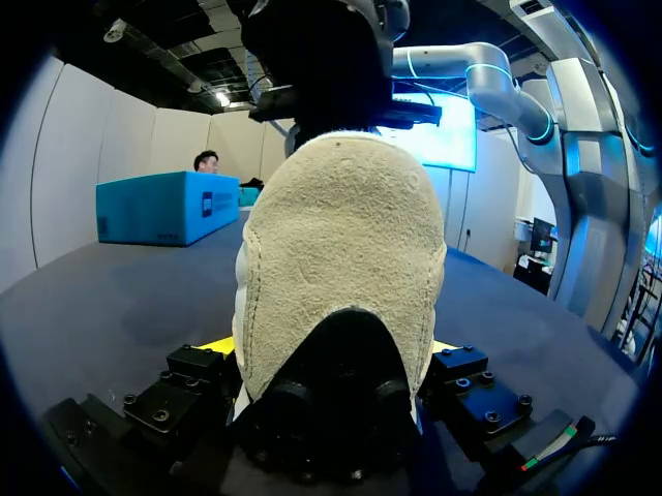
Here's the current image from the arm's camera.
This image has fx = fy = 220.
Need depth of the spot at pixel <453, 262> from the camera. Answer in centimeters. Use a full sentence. From where the picture was taken, the spot at pixel <453, 262> is about 39.7cm away.
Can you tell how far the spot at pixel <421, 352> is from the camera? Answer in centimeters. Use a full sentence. The spot at pixel <421, 352> is at a depth of 6.1cm.
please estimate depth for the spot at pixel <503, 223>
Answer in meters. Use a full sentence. The spot at pixel <503, 223> sits 2.083m from the camera.
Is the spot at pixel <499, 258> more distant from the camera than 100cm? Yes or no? Yes
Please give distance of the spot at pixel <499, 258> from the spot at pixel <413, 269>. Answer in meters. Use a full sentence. The real-world distance between the spot at pixel <499, 258> and the spot at pixel <413, 269> is approximately 3.035m.
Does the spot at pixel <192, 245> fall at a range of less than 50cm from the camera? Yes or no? Yes
